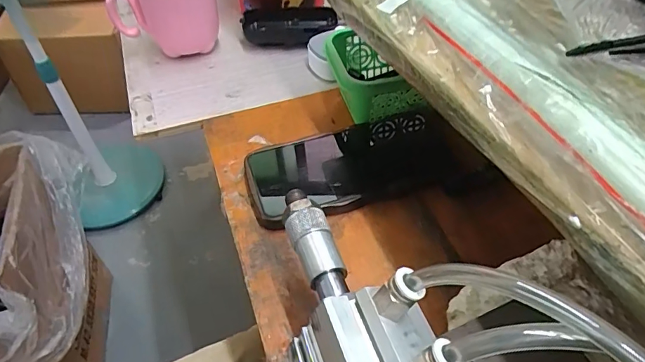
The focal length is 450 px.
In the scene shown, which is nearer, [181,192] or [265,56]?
[265,56]

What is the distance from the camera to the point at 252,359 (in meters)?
0.44

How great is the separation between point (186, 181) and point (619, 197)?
4.118 feet

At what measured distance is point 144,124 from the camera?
42.0 cm

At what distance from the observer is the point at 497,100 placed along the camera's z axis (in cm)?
20.7

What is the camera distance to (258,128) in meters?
0.41

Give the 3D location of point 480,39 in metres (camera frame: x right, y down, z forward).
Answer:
(0.080, -0.072, 0.229)

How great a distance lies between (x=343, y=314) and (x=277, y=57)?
0.37 metres

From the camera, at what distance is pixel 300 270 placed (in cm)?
30.7

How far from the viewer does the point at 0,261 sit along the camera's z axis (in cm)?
62.1

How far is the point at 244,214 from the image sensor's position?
13.61 inches

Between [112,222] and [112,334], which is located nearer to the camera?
[112,334]

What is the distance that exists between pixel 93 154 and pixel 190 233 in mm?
357

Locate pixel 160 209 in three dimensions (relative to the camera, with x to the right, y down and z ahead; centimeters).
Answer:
(-46.6, 8.1, 126.6)

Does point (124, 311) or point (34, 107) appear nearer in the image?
point (124, 311)

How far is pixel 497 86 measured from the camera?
0.21 m

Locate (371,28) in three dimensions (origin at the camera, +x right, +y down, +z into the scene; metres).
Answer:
(0.030, -0.095, 0.279)

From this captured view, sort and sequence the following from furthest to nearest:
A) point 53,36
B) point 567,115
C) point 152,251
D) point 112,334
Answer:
point 53,36, point 152,251, point 112,334, point 567,115

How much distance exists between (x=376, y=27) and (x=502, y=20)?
71mm

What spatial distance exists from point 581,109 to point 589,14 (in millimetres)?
101

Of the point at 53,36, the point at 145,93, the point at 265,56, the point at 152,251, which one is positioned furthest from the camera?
the point at 53,36

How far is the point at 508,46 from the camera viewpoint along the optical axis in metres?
0.22

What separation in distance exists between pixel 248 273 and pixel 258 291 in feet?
0.05
